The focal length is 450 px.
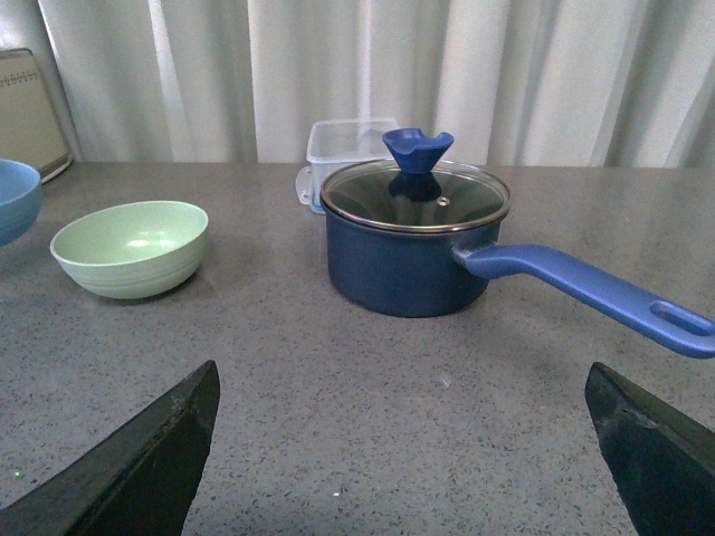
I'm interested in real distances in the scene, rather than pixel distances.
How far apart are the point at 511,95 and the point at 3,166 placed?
699 millimetres

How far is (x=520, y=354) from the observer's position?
0.352 m

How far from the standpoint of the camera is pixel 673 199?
25.25 inches

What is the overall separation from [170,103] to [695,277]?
30.14 inches

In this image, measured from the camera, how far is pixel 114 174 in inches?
28.48

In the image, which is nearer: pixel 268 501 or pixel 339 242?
pixel 268 501

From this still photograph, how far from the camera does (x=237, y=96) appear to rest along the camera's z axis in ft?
2.461

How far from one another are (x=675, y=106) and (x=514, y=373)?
2.151 feet

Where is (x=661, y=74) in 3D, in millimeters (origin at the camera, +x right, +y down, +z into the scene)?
(492, -323, 713)

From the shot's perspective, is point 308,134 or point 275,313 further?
point 308,134

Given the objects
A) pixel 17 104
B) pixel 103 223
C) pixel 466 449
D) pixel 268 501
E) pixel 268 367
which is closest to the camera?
pixel 268 501

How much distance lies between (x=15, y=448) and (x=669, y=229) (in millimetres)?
689

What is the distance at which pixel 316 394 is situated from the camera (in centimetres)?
31.5

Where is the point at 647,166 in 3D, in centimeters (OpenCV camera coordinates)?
(51.4, -18.9, 78.2)

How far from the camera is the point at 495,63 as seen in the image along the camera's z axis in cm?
68.0

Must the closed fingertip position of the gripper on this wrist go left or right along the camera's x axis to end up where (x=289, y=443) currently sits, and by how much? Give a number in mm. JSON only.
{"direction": "left", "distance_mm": 51}

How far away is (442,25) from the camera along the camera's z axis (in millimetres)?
676

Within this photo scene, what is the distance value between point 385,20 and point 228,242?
41.7 centimetres

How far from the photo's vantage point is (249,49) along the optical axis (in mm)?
692

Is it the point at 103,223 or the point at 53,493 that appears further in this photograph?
the point at 103,223

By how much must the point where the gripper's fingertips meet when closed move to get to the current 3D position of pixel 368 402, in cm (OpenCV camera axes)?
(-0.1, 6.7, 20.9)

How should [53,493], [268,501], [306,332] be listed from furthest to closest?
[306,332] → [268,501] → [53,493]

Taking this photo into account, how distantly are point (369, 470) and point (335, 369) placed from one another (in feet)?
0.294

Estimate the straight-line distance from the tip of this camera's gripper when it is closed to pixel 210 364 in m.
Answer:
0.041

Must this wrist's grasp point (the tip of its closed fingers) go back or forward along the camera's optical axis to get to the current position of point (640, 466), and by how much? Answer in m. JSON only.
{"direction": "back", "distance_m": 0.017}

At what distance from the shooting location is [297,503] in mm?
247

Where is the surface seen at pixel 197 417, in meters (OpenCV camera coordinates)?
(-0.031, 0.028, 0.087)
